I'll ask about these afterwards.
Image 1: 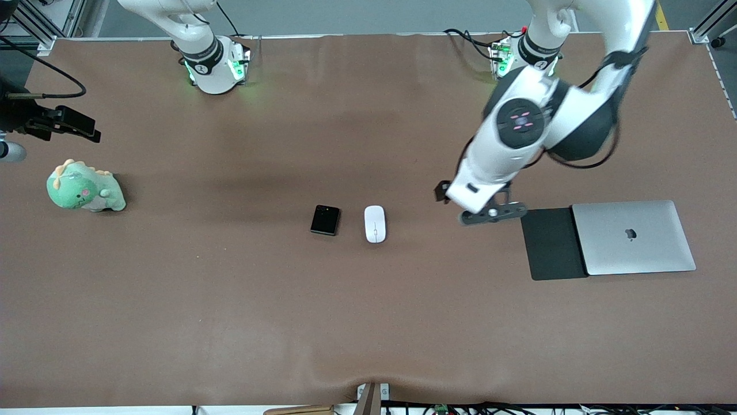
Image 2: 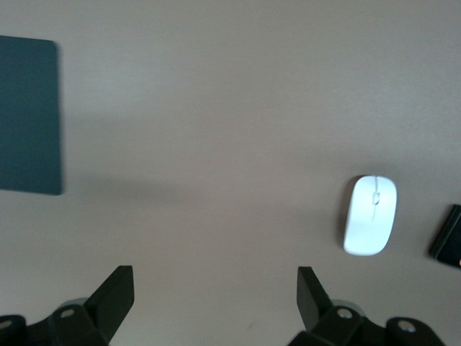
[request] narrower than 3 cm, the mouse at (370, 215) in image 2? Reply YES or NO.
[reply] NO
